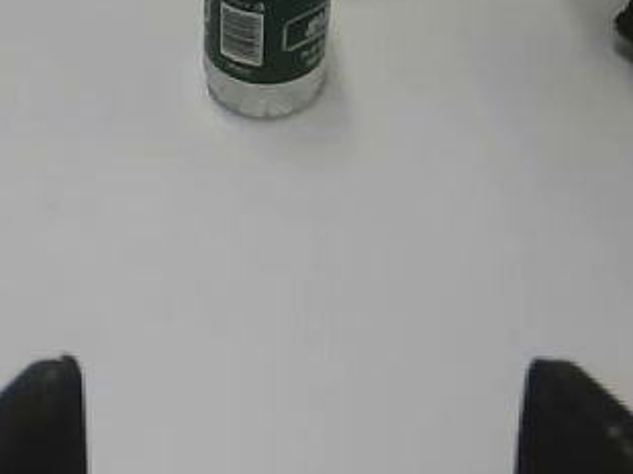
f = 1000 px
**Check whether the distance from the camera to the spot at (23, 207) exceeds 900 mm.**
no

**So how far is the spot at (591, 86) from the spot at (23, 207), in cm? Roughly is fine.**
28 cm

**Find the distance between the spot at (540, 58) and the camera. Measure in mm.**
505 mm

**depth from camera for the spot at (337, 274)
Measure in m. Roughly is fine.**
0.41 m

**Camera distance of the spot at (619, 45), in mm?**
516 mm

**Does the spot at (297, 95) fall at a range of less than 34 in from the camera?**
yes

